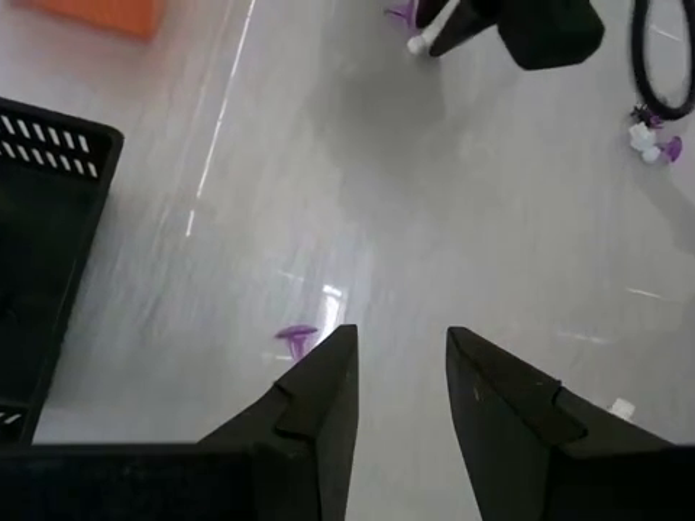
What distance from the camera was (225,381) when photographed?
27.4 centimetres

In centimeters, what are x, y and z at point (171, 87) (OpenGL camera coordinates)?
(-11.2, 11.1, -30.4)

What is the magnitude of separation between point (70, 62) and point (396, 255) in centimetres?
23.6

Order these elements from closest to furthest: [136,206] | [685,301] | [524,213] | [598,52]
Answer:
[136,206]
[524,213]
[685,301]
[598,52]

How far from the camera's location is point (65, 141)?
9.58 inches

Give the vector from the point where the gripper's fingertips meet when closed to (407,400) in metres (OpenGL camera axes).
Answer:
(0.025, -0.069, -0.190)

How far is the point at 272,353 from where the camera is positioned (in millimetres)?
284

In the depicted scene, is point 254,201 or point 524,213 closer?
point 254,201

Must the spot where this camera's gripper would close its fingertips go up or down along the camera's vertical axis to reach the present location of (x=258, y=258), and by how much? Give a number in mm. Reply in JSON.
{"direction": "up", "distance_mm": 22}

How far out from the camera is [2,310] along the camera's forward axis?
24.9cm

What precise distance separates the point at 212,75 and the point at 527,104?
0.24m

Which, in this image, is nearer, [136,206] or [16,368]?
[16,368]

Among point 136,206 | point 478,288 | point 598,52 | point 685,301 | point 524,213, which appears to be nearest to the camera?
point 136,206

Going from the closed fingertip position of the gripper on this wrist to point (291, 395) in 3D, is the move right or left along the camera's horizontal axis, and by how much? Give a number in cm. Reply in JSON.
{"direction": "left", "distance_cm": 2.2}

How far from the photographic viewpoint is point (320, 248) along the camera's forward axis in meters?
0.31

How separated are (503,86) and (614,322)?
0.20 meters

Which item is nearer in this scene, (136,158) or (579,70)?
(136,158)

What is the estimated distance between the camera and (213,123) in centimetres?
30.5

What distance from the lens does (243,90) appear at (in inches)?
12.42

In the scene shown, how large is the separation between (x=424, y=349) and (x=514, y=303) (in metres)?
0.08

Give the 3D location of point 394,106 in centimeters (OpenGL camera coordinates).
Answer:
(3.4, 11.2, -34.2)

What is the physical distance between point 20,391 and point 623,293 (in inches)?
15.89

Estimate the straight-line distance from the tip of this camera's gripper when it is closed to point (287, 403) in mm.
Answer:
46

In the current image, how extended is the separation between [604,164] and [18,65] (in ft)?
1.38

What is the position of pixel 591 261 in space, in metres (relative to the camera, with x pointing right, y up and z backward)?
(0.190, -0.001, -0.358)

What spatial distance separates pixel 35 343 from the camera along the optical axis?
250mm

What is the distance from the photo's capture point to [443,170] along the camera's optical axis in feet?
1.12
